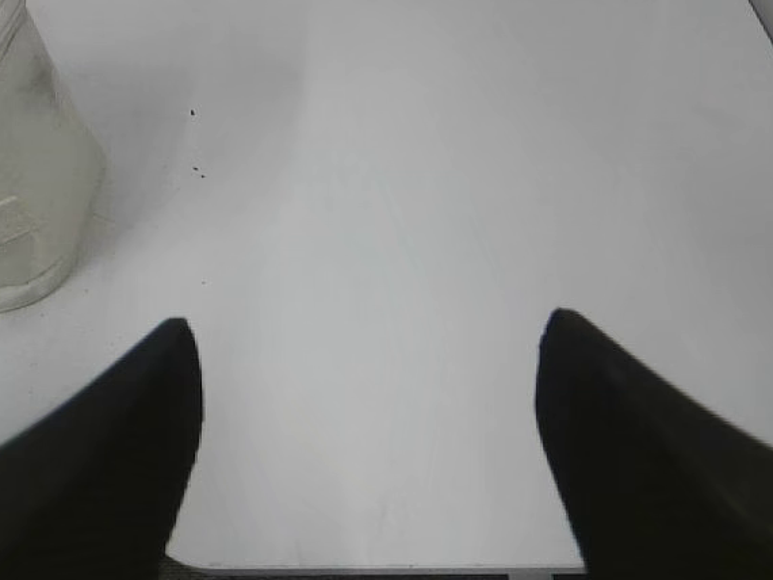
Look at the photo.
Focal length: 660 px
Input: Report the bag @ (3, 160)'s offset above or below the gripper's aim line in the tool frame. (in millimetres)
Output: down: 38
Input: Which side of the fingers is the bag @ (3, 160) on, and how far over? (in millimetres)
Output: left: 187
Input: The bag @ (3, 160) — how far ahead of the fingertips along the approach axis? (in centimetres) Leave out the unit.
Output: 23.8
